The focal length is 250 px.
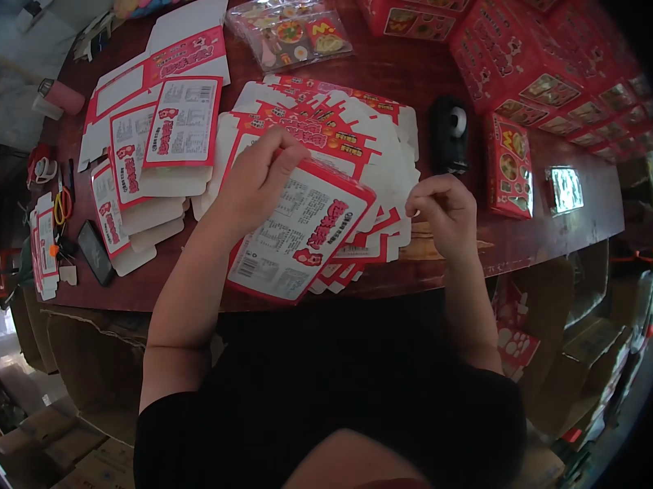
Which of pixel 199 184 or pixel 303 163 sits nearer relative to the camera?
pixel 303 163

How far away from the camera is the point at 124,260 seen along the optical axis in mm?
387

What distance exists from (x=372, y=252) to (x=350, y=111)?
222 millimetres

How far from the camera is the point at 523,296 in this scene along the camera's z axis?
2.745 ft

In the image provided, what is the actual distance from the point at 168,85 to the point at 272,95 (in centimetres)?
20.7

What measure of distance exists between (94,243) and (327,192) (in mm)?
556

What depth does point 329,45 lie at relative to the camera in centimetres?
40.7

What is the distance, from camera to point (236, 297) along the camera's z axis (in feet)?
1.38

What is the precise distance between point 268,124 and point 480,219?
472 millimetres

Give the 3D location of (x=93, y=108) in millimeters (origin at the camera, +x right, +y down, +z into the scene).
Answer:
(-619, -375, 377)

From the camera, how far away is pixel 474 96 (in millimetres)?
416

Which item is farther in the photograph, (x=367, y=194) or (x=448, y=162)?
(x=448, y=162)

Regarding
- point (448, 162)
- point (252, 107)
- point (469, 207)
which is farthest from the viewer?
point (448, 162)

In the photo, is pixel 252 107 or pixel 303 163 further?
pixel 252 107

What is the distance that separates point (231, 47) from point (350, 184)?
47.7cm

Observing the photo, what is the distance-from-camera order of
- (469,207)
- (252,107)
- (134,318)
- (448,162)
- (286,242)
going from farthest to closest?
(134,318)
(448,162)
(252,107)
(286,242)
(469,207)

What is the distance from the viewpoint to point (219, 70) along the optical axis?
0.39 metres

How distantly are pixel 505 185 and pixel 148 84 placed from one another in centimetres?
81.1

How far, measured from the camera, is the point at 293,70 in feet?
1.39

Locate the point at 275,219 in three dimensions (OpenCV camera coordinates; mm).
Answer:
(-57, -28, 277)

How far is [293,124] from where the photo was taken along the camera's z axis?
1.143 ft

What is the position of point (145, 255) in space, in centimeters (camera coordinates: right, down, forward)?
(-35.5, 2.4, 40.2)

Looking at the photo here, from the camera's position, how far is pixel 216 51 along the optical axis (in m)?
0.40
